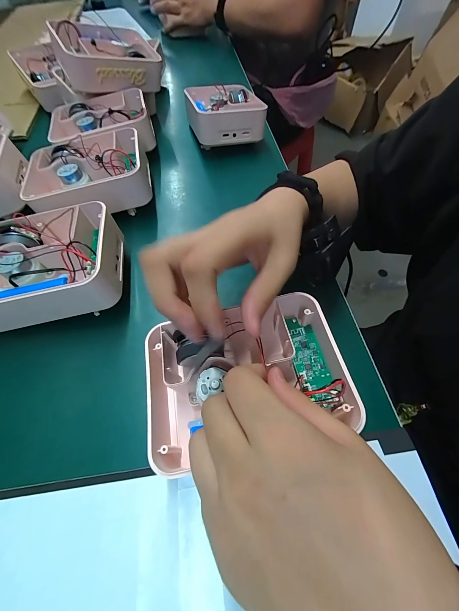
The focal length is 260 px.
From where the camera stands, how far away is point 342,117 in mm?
1530

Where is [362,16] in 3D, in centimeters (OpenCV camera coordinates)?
(96.9, -209.9, 186.8)

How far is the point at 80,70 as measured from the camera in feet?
1.081

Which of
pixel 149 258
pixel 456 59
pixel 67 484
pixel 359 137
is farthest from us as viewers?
pixel 359 137

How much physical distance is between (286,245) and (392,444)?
6.50 inches

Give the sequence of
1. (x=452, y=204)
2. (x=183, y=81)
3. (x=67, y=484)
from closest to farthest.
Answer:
1. (x=67, y=484)
2. (x=452, y=204)
3. (x=183, y=81)

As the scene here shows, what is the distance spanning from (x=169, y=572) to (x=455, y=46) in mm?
2015

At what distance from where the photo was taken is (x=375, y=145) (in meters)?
0.277

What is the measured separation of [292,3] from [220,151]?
1.404 feet

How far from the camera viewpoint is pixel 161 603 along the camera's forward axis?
0.471ft

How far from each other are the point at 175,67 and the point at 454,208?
69.4cm

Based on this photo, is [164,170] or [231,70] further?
[231,70]

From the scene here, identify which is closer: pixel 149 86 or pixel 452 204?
pixel 452 204

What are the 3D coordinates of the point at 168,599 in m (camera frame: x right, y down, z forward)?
(-0.034, 0.165, 0.144)

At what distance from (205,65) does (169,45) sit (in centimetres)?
10.2

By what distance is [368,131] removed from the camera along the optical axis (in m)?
1.654

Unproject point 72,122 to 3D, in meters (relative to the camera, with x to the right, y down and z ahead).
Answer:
(-0.209, -0.244, 0.343)

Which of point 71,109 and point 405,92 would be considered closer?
point 71,109

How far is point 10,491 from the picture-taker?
0.556ft

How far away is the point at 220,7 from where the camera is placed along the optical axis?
22.44 inches

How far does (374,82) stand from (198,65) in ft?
4.983

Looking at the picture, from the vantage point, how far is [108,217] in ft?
0.801

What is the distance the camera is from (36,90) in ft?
1.332
